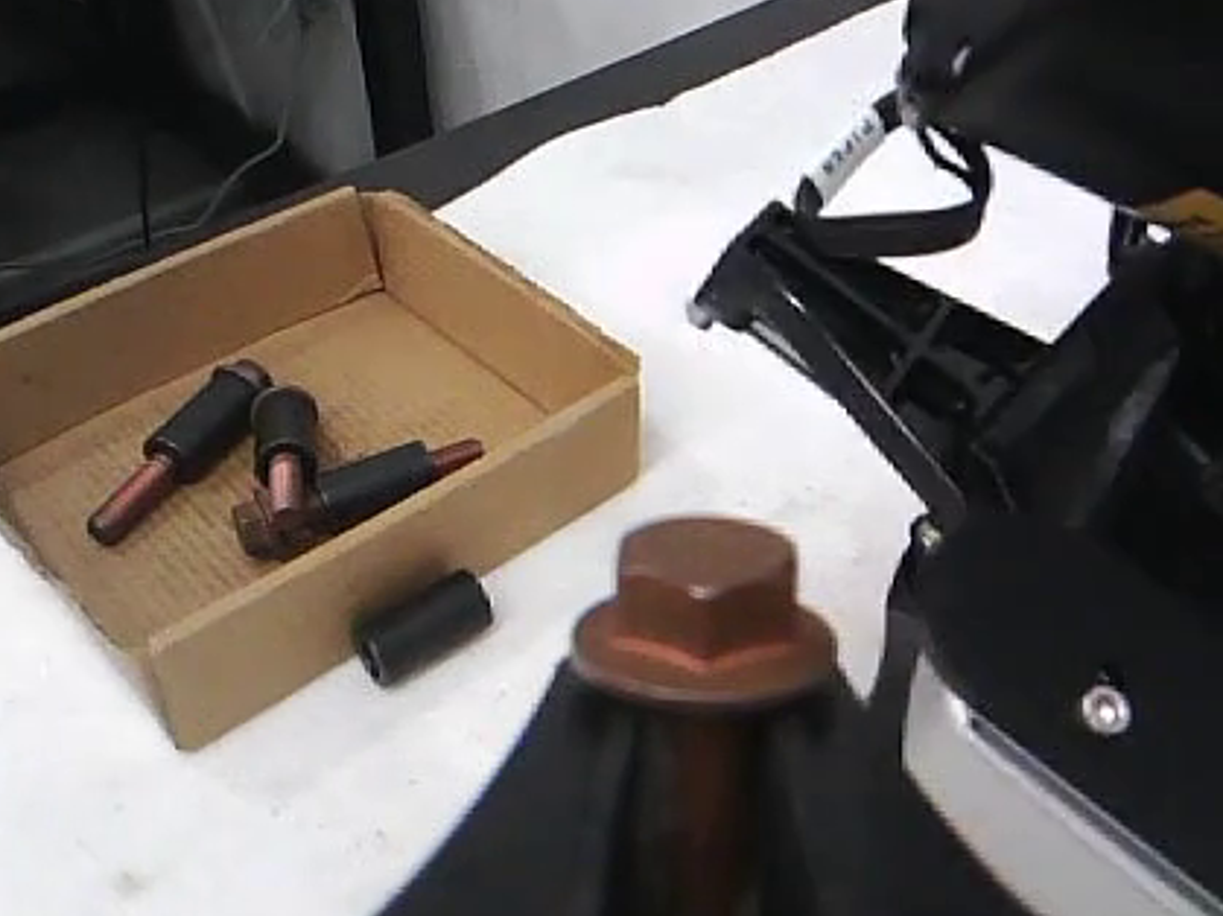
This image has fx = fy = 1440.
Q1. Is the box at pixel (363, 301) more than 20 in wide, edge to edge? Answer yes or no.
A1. no

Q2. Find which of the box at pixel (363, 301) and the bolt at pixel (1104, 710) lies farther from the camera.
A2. box

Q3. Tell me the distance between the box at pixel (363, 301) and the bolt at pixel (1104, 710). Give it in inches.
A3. 15.8

